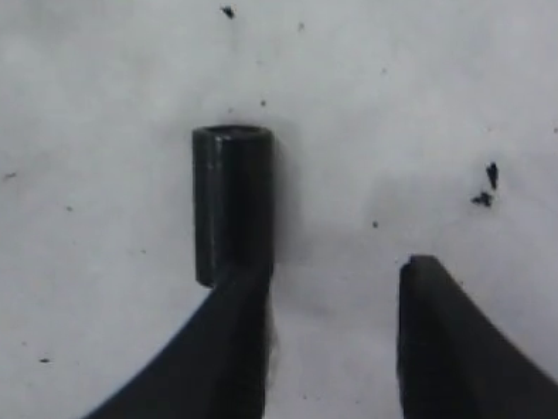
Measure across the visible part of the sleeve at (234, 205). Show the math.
Physical size ≈ 1.8 cm
Opposite edges: (194, 205), (274, 205)
Apparent size = 274 − 194 = 80 px
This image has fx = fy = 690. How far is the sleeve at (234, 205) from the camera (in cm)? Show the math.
Distance = focal length × physical size / apparent size = 690 × 1.8 / 80 = 15.5 cm
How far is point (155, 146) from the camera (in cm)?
16.2
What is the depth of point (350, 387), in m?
0.166
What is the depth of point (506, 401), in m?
0.074
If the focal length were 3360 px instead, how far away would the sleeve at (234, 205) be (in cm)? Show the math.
Distance = focal length × physical size / apparent size = 3360 × 1.8 / 80 = 75.6 cm
